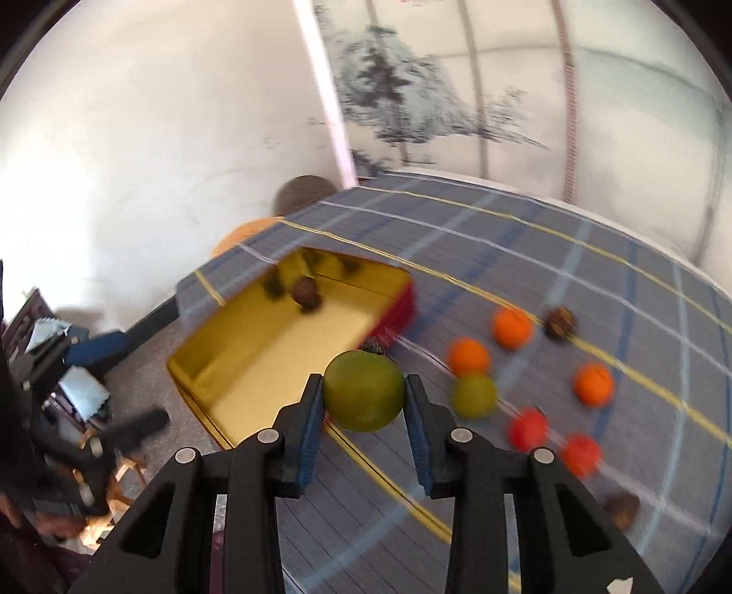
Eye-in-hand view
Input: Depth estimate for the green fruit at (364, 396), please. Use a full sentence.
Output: From the lens, the green fruit at (364, 396) is about 10.1 cm away.
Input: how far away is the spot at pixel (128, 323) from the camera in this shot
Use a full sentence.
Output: From the lens, the spot at pixel (128, 323) is about 132.8 cm away.
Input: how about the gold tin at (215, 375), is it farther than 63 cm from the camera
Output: no
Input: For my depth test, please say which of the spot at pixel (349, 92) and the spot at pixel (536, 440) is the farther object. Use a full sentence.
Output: Of the spot at pixel (349, 92) and the spot at pixel (536, 440), the more distant from the viewpoint is the spot at pixel (349, 92).
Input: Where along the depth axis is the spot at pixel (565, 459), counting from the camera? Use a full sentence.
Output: Seen from the camera, the spot at pixel (565, 459) lies at a depth of 14.0 cm.
